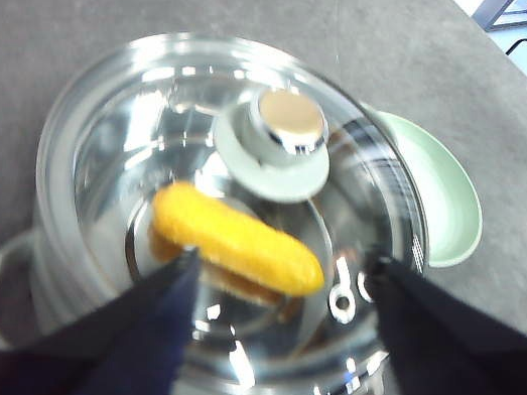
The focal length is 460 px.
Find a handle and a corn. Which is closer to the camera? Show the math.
Handle: pixel (15, 253), depth: about 22.6 cm
Corn: pixel (232, 239), depth: about 31.8 cm
Compare the depths: 22.6 < 31.8
Closer to the camera: handle
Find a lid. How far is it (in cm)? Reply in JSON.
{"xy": [149, 120], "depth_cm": 31.9}
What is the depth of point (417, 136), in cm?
58.4
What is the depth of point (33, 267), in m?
0.23
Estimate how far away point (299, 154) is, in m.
0.24
